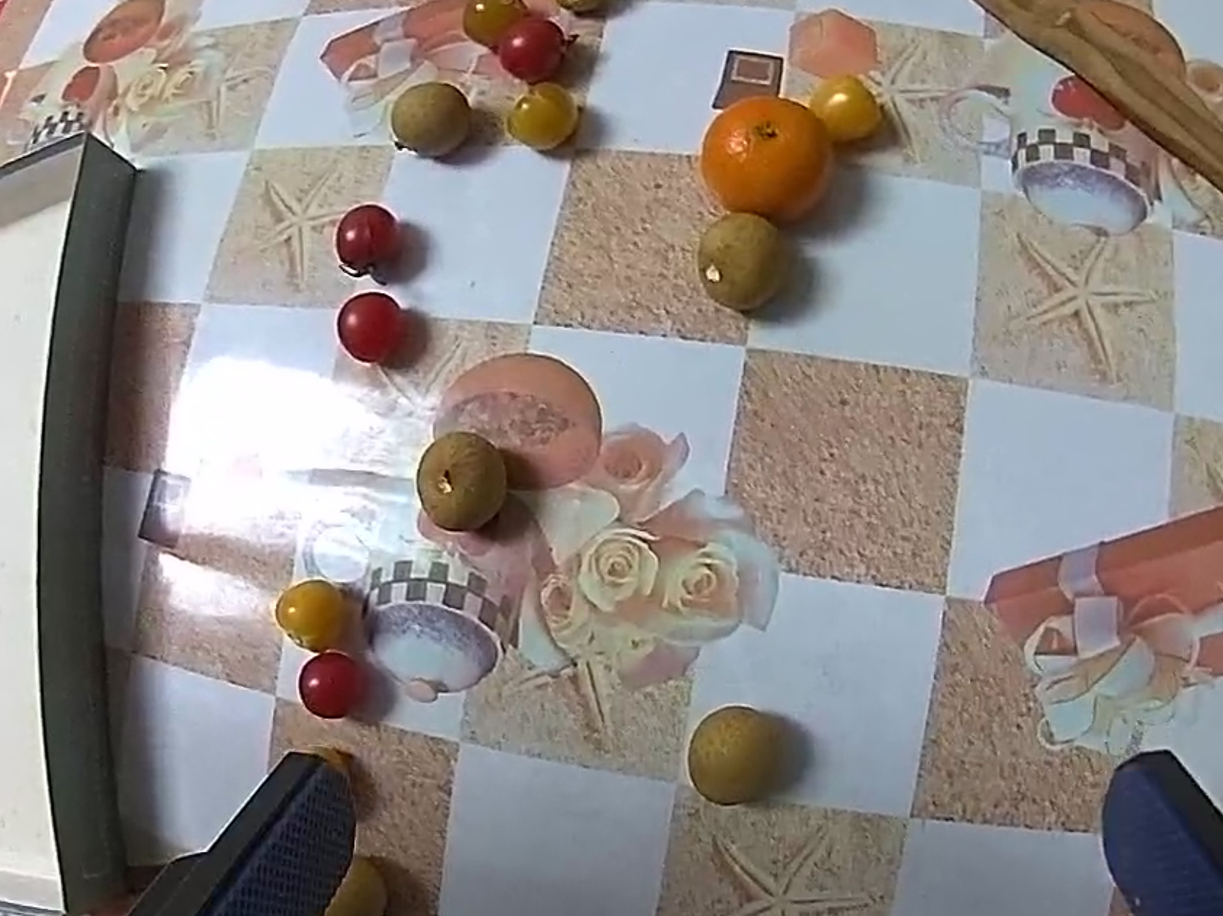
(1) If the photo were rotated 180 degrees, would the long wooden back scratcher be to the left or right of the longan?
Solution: Left
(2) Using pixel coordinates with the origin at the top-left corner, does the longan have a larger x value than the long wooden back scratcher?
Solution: No
